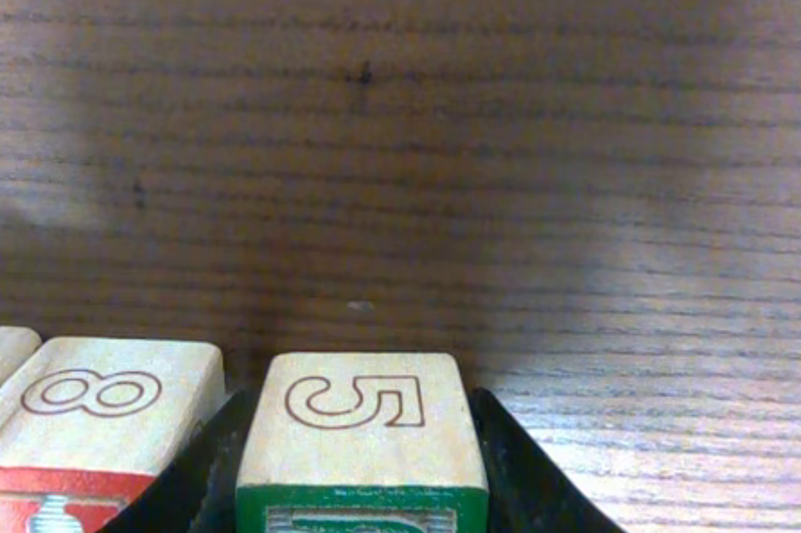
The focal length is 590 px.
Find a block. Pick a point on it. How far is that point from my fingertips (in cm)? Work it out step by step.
Where the fingertips would meet: at (344, 426), depth ≈ 9.5 cm
Block: at (360, 471), depth ≈ 7.0 cm
Ahead = object depth - fingertip depth = 7.0 - 9.5 = -2.5 cm
Right of the fingertips ≈ 0.2 cm
Down from the fingertips ≈ -0.3 cm
Distance = √(ahead² + right² + down²) = √((-2.5)² + 0.2² + (-0.3)²) = 2.5 cm
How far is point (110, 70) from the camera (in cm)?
8.3
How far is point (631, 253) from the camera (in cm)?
9.0
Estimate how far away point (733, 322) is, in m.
0.093
